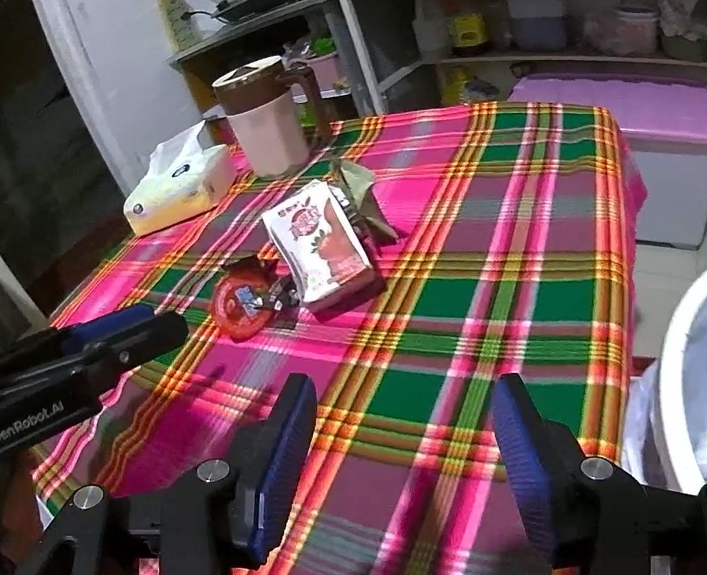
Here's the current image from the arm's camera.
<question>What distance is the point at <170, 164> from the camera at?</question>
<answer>Looks like 53.2 cm.</answer>
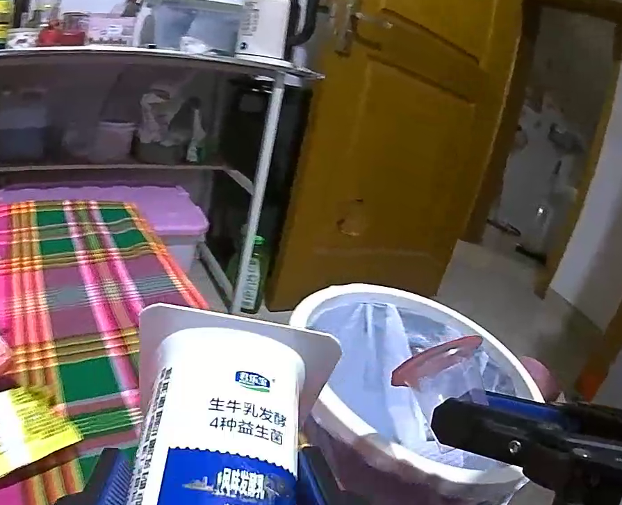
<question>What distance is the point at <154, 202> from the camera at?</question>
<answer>Looks like 105.5 cm.</answer>
